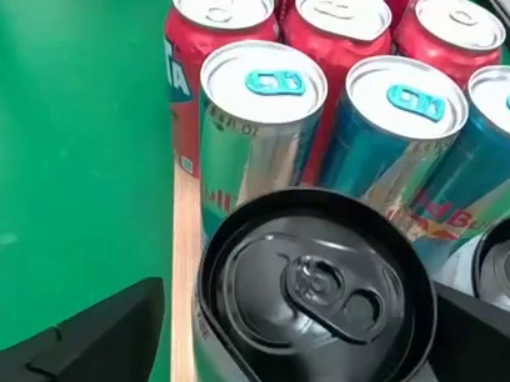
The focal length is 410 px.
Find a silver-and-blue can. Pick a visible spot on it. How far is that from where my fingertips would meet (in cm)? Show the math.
Where the fingertips would meet: pixel (293, 297), depth ≈ 10.9 cm
Silver-and-blue can: pixel (403, 106), depth ≈ 16.3 cm
Ahead = object depth − fingertip depth = 16.3 − 10.9 = 5.4 cm
Right of the fingertips ≈ 5.0 cm
Down from the fingertips ≈ -6.8 cm
Straight-line distance = √(ahead² + right² + down²) = √(5.4² + 5.0² + (-6.8)²) = 10.0 cm
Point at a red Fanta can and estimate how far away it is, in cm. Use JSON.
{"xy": [450, 35], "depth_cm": 21.9}
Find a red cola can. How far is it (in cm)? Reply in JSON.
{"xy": [208, 24], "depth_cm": 20.3}
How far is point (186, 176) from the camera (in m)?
0.30
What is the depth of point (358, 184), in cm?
18.1
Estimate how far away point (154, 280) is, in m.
0.10
